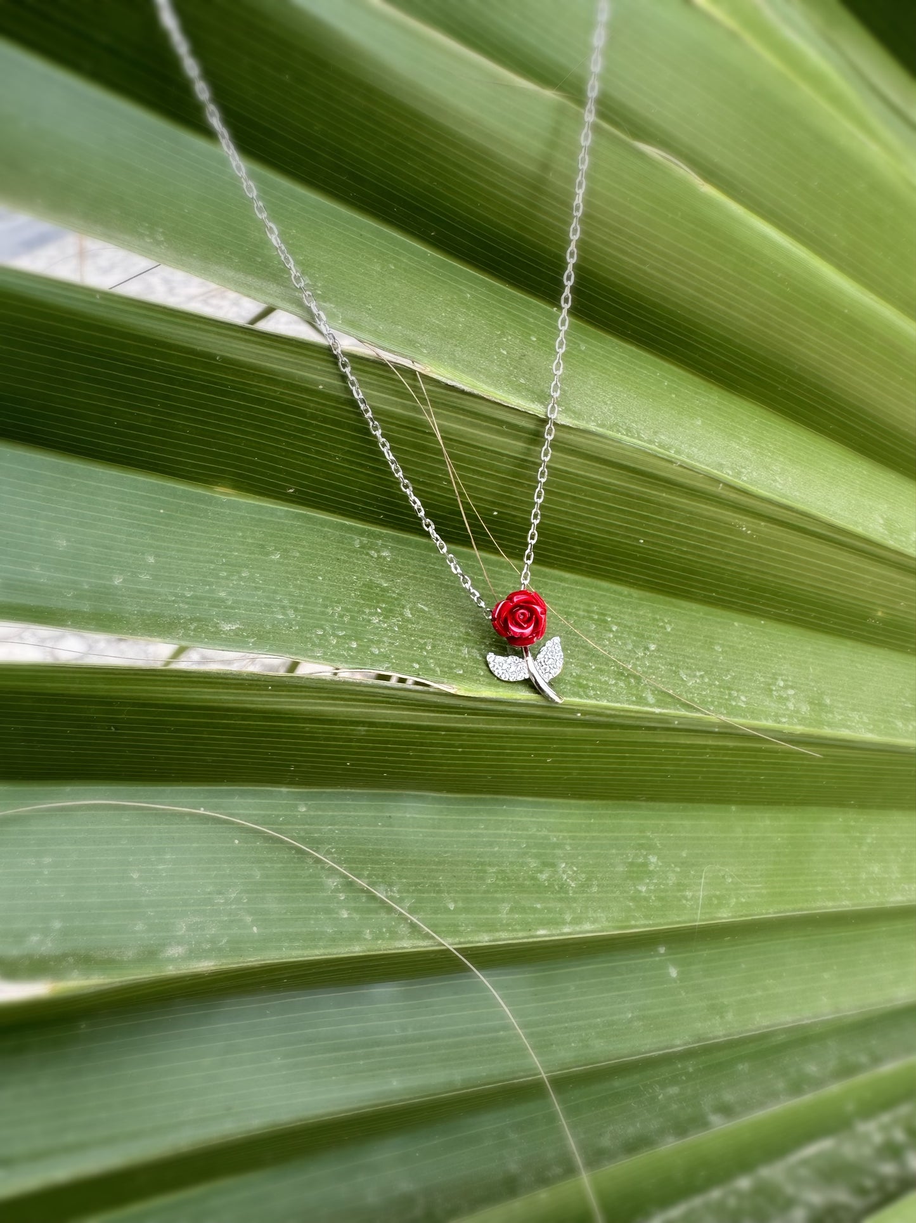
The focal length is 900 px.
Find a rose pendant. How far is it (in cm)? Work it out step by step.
Pixel: (523, 635)
Edges: (513, 592), (548, 700)
Span in pixels = √((548 − 513)² + (700 − 592)²) = 114 px
Actual span ≈ 1.8 cm
Depth = focal length × actual span ÷ span in pixels = 900 × 1.8 ÷ 114 = 14.2 cm
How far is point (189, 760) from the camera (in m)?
0.133
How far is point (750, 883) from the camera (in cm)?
16.0
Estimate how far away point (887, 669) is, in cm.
17.6
